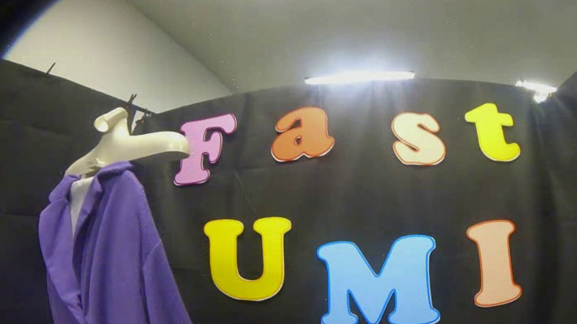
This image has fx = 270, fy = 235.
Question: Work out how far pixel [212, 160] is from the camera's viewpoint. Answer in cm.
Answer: 101.0 centimetres.

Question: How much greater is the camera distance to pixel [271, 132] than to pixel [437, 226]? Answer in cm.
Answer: 35.3 centimetres.

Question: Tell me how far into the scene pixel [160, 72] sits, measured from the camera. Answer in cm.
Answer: 222.7 centimetres.

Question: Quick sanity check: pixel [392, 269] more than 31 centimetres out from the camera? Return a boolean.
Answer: True

